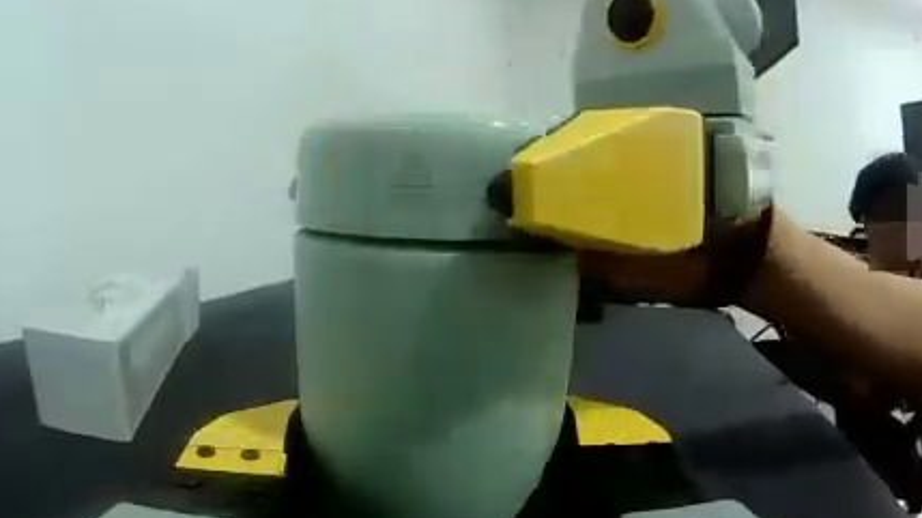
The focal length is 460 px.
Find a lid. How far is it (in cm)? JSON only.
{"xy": [405, 177], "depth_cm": 7.1}
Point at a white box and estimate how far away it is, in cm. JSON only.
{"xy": [104, 349], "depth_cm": 19.6}
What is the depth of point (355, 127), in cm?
7.4
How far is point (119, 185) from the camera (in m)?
0.430
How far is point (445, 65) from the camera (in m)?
1.433
